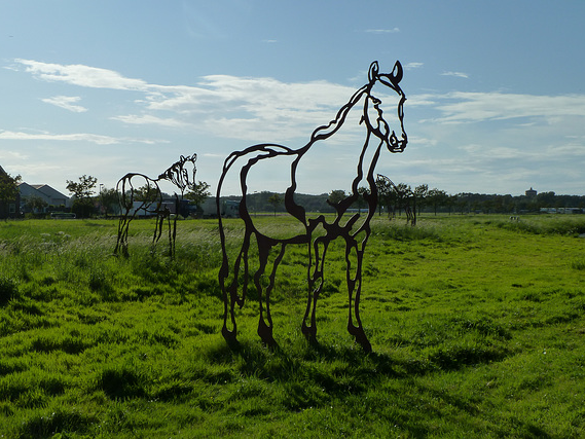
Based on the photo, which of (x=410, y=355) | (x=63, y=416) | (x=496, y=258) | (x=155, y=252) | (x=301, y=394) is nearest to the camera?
(x=63, y=416)

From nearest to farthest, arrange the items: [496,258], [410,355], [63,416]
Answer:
[63,416]
[410,355]
[496,258]

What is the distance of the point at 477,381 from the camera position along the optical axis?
5907mm

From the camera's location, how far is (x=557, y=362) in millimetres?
6550

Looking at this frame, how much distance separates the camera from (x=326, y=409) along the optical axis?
16.1 feet

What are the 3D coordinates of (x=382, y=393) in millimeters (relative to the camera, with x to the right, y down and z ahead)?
(1039, 1995, 5346)

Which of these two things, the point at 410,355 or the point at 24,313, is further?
the point at 24,313

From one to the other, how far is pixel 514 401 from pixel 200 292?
7145mm

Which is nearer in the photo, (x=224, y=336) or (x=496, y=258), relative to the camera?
(x=224, y=336)

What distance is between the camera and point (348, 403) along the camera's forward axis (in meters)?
5.09

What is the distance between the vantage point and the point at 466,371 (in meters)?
6.31

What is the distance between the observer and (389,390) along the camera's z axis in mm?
5483

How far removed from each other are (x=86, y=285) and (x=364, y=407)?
23.3 ft

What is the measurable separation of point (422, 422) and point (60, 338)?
16.5ft

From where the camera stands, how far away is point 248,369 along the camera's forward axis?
19.3ft

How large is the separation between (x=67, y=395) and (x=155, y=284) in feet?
19.6

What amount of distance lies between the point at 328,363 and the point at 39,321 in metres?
4.84

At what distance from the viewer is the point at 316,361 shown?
623 centimetres

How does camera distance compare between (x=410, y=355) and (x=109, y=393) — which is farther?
(x=410, y=355)

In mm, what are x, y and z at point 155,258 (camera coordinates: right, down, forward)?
(-3618, 1035, 12332)

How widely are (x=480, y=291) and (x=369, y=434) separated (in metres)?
8.79

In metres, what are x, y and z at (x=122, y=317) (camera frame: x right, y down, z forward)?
(-3.04, 1.75, 8.36)

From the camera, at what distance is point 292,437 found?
4324mm
